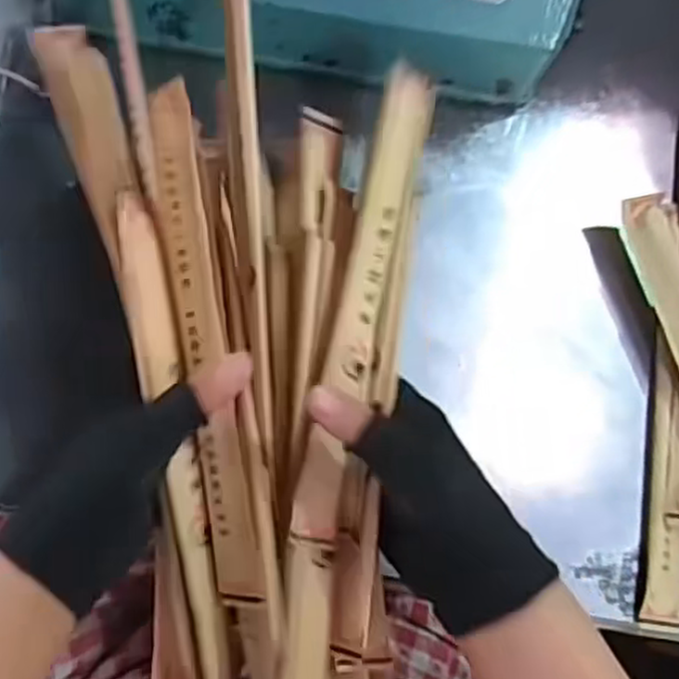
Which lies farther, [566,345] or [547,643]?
[566,345]

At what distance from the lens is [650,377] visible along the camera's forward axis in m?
0.495

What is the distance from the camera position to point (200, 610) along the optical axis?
1.160ft

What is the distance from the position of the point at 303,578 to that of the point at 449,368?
15.9cm

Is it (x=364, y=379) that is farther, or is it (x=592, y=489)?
(x=592, y=489)

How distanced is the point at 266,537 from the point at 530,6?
32.6 centimetres

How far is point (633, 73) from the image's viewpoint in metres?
0.533

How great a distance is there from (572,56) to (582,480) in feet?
0.915

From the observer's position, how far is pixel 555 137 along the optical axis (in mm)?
514

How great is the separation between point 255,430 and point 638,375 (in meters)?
0.259

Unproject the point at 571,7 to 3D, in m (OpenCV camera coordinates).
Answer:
(0.123, -0.182, 0.449)

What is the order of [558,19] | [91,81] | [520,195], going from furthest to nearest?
[520,195] → [558,19] → [91,81]

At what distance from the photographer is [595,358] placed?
0.492 m

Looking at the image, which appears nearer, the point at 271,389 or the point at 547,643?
the point at 547,643

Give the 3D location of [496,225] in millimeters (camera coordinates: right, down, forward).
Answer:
(95, -70, 493)

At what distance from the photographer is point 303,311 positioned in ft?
1.297

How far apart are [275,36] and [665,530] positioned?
0.384 meters

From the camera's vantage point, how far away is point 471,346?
0.467 meters

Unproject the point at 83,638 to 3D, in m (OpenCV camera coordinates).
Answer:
(-0.154, 0.181, 0.401)

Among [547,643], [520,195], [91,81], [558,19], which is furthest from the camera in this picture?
[520,195]

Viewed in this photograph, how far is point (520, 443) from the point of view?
472 millimetres

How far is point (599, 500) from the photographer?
47.8 centimetres

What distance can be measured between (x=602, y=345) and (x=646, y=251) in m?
0.062
